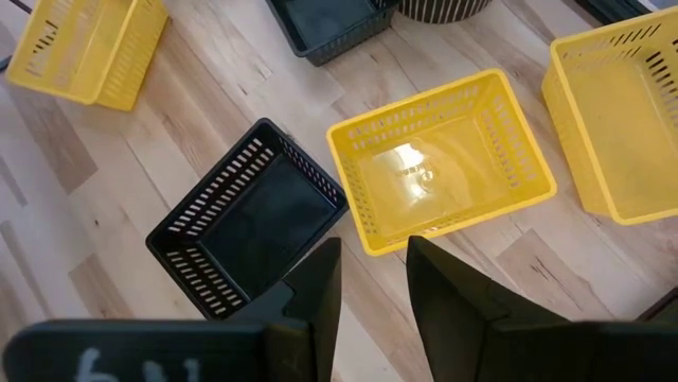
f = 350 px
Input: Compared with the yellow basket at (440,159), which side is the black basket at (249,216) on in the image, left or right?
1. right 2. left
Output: 2.
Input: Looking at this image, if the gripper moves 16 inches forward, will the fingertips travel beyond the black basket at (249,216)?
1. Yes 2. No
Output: 1.
